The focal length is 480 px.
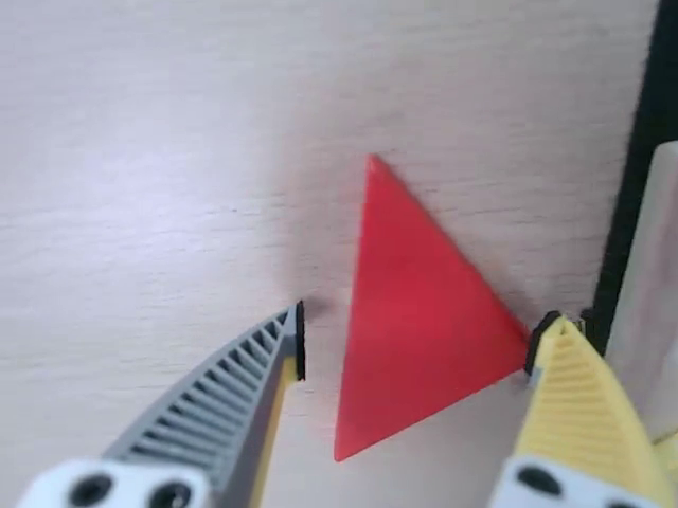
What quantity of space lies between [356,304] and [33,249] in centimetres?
7.7

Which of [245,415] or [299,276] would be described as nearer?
[245,415]

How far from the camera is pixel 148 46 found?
0.088m

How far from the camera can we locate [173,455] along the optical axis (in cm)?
7.8

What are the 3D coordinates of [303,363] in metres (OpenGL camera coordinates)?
(-0.006, -0.027, -0.114)

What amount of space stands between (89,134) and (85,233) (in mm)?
24

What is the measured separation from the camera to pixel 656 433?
141 millimetres

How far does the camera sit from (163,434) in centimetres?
8.2

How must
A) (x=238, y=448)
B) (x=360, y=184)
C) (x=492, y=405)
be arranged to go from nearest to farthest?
(x=238, y=448), (x=360, y=184), (x=492, y=405)

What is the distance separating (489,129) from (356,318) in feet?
0.178

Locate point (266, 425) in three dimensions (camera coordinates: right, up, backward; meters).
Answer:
(-0.012, -0.034, -0.093)

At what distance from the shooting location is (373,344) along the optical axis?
4.90 inches

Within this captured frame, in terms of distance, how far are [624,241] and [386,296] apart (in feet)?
0.178

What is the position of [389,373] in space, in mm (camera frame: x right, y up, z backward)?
(17, -34, -130)

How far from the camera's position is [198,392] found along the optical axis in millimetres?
91

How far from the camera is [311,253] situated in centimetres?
11.1

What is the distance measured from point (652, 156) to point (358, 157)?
5.9 cm

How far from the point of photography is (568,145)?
9.6cm

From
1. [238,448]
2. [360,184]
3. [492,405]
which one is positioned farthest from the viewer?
[492,405]

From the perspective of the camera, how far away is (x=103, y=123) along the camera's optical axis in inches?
3.80

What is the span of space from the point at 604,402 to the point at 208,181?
0.089m

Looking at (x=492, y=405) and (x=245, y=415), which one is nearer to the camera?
(x=245, y=415)

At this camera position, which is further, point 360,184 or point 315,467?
point 315,467
